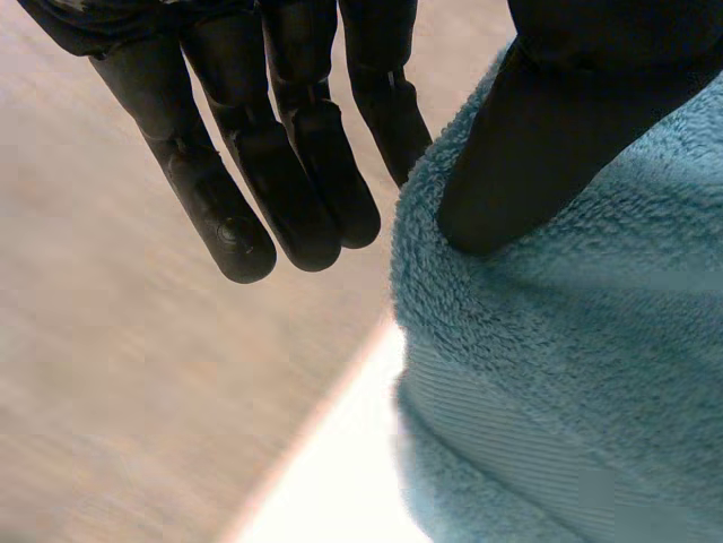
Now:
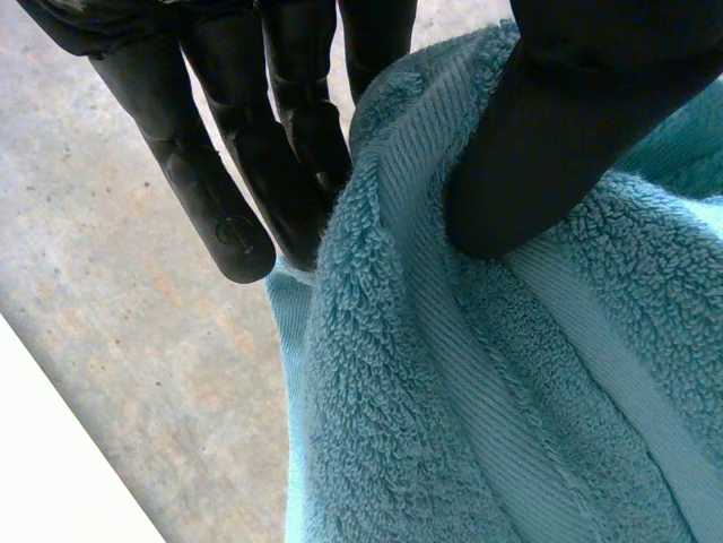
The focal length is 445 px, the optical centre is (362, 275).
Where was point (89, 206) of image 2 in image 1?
out of view
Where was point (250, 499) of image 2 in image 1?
[42, 421]
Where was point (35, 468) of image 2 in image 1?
out of view
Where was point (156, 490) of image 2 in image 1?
out of view
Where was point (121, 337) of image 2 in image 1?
out of view
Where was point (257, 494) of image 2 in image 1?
[51, 412]
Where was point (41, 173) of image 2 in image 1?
out of view
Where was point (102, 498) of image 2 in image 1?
out of view
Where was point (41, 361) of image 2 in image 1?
out of view
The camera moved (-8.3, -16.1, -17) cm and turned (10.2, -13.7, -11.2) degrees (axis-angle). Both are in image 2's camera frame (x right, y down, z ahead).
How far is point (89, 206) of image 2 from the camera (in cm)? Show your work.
Match in image 1: out of view, so can't triangulate
Depth by eye ≈ 72.0 cm
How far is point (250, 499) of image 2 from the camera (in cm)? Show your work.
Match in image 1: (42, 421)
Lens distortion: small
Corrected for the turn = (42, 421) rotated by (-10.2, 13.7, 11.2) degrees = (142, 435)
Disparity in x = 142 − 250 = -108 px
Pixels from centre = 142 − 362 = -220 px
Depth = (focal length × move right − pixels from centre × move ahead) / disparity = (445 × (-8.3) − (-220) × (-17)) / (-108) = (-3693.5 − 3740) / (-108) = -7433.5 / (-108) = 68.8 cm
